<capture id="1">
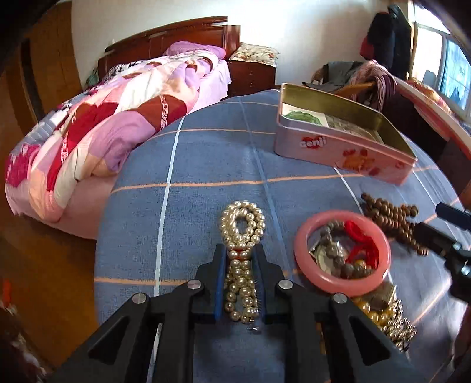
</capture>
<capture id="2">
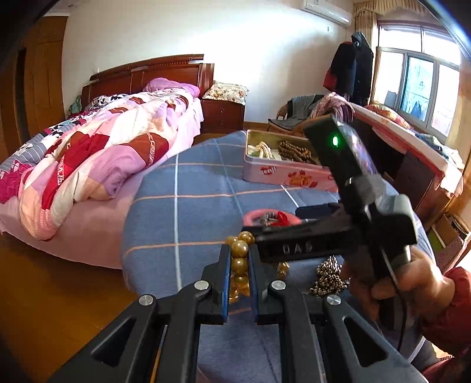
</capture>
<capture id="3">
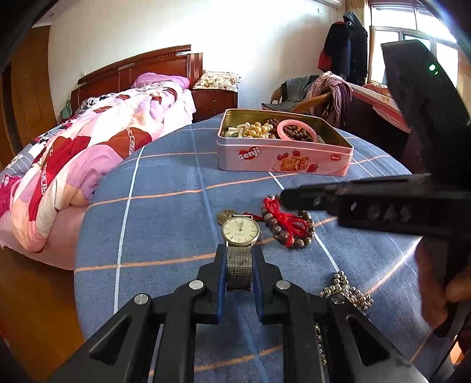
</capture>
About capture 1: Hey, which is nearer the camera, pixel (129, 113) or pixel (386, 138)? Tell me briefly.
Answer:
Closer: pixel (386, 138)
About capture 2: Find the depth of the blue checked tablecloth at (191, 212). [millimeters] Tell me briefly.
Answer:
It's 244 mm away.
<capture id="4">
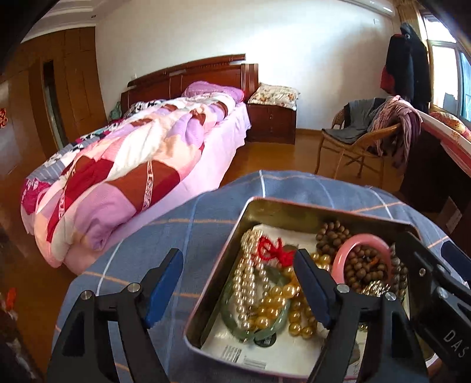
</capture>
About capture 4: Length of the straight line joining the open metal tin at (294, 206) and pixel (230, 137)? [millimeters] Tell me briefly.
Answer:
Best guess: 1198 mm.
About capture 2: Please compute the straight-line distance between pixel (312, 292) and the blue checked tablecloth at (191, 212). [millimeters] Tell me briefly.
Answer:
They're about 181 mm apart.
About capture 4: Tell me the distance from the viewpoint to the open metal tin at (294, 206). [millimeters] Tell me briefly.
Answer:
Roughly 178 mm from the viewpoint.
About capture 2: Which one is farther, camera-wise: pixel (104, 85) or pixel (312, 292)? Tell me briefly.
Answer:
Pixel (104, 85) is further.
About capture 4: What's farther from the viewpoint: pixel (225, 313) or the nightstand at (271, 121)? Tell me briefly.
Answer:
Looks like the nightstand at (271, 121).
